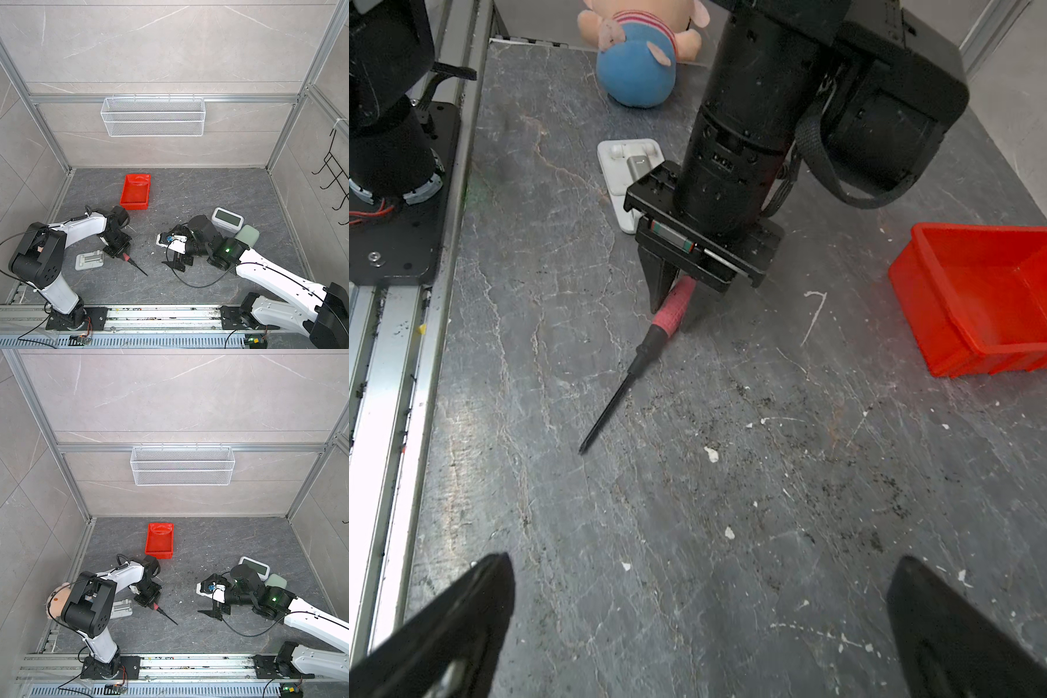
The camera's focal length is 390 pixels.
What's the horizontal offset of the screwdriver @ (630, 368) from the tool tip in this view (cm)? 5.7 centimetres left
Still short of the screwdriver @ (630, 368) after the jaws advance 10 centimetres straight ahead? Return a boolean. true
